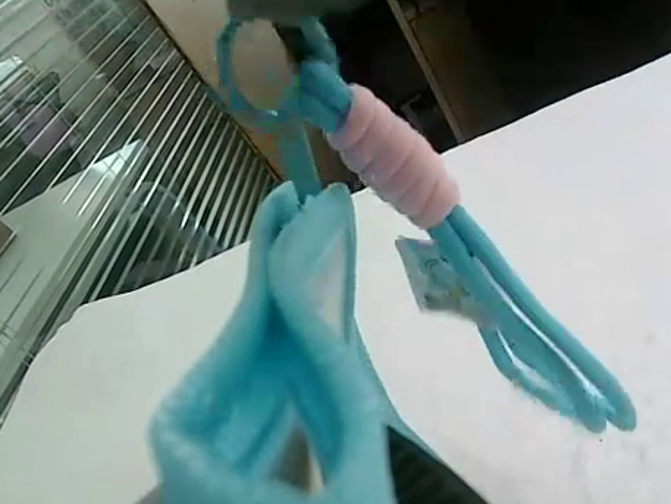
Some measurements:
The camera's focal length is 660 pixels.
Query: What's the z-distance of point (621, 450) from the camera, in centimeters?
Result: roughly 23.1 cm
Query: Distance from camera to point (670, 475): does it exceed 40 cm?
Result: nope
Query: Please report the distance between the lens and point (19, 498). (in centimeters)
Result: roughly 38.0 cm
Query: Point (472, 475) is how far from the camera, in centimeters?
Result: roughly 25.3 cm
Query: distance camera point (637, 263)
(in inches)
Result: roughly 10.9 in
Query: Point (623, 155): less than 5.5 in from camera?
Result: nope
